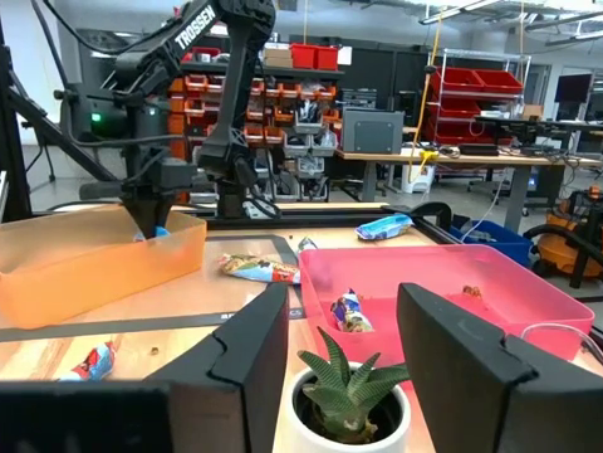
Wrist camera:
What depth does the camera see the spot at pixel (195, 67) at in feet? Format: JSON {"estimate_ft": 7.4}
What's the range from the camera to the spot at pixel (98, 318) in feet? Format: JSON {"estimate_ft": 1.5}
Along the viewing direction, how far away is the spot at pixel (535, 238) in feet? Format: JSON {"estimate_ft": 9.6}
At what distance from the camera does the spot at pixel (33, 38) appear in feet? Format: JSON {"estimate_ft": 13.0}
